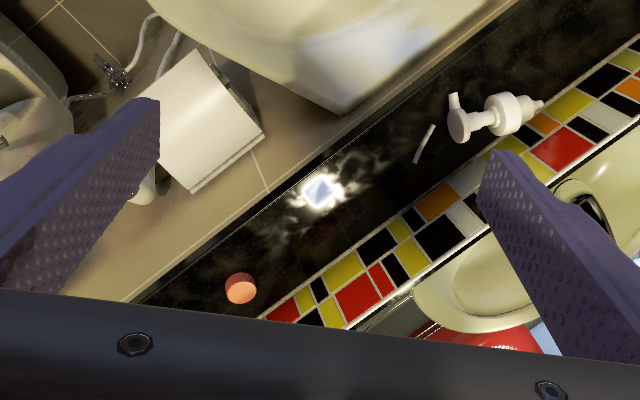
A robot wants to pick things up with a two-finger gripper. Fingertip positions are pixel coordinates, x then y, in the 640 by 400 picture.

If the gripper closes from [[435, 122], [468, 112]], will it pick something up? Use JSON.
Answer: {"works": true}

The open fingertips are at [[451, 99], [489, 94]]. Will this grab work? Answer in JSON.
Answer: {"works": false, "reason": "blocked"}

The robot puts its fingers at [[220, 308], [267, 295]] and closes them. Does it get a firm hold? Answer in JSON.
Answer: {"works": false, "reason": "slips"}

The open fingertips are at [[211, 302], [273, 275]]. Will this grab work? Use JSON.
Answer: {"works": true}

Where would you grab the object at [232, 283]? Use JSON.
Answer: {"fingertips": [[216, 292], [263, 278]]}

